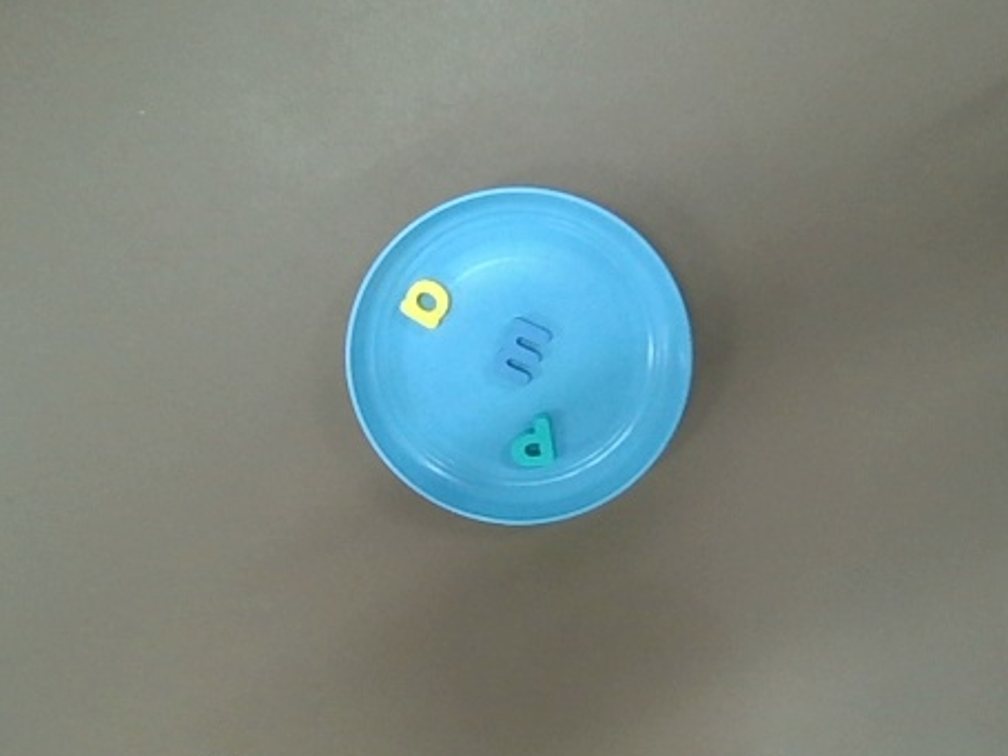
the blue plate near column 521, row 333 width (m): 0.197
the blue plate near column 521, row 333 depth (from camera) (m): 0.502
